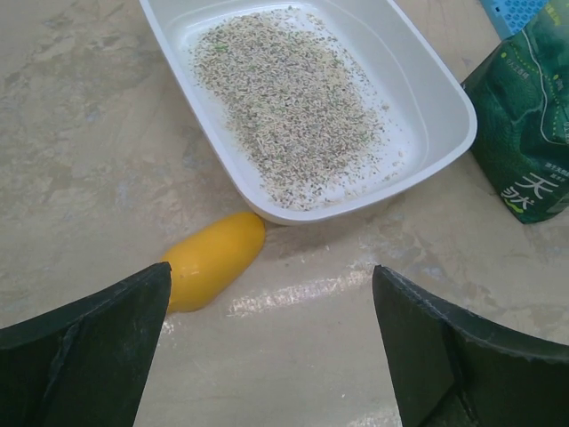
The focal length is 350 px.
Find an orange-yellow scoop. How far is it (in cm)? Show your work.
Position in the image: (206, 261)
Edge pixels: (195, 233), (227, 285)
Size in the image = sqrt((227 - 195)^2 + (285 - 233)^2) = 61 px
Actual size: about 5.5 cm
Depth = focal length * actual size / size in the image = 350 * 5.5 / 61 = 31.6 cm
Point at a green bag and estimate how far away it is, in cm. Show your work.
Position in the image: (518, 89)
Edge pixels: (516, 35), (516, 215)
Size in the image = 215 - 35 = 180 px
Actual size: about 19.8 cm
Depth = focal length * actual size / size in the image = 350 * 19.8 / 180 = 38.5 cm
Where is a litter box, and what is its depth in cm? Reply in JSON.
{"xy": [429, 117], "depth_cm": 41.4}
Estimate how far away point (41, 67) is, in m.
0.389
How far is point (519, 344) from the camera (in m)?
0.072
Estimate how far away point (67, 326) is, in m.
0.082
